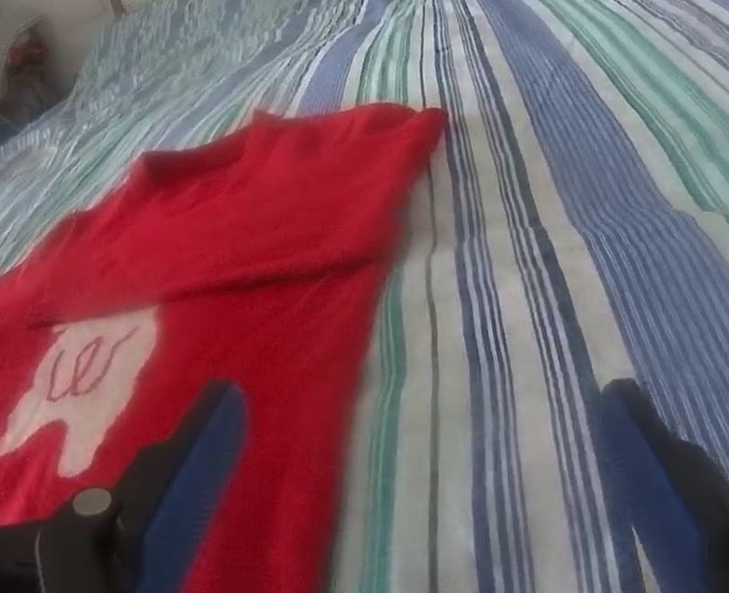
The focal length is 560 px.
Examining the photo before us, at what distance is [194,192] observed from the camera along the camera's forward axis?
436 mm

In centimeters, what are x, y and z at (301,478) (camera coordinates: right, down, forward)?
(-2.3, 6.5, 19.0)

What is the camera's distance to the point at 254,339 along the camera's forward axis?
262 millimetres

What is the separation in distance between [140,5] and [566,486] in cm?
195.6

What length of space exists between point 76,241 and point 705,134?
49.4 cm

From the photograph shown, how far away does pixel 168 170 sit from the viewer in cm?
47.3

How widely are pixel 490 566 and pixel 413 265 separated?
15.4cm

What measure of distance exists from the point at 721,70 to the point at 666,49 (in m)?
0.061

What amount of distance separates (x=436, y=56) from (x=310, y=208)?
0.232 m

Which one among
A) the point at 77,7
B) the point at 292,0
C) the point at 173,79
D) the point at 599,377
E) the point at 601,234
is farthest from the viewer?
the point at 77,7

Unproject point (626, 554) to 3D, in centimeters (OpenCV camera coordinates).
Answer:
(7.1, 7.5, 13.3)

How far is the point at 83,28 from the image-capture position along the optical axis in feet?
6.187

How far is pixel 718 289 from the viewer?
186 millimetres

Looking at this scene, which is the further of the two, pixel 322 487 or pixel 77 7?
pixel 77 7

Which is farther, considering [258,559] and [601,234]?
[601,234]

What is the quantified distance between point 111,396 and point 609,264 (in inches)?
9.90

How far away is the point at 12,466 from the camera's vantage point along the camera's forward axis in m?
0.254

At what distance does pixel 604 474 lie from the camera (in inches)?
6.08

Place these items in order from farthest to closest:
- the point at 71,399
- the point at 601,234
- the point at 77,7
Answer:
the point at 77,7
the point at 71,399
the point at 601,234

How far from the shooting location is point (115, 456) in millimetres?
232

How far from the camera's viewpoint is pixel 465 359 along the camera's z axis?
0.215 m

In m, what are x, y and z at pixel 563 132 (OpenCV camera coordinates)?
(0.123, -0.101, 0.319)
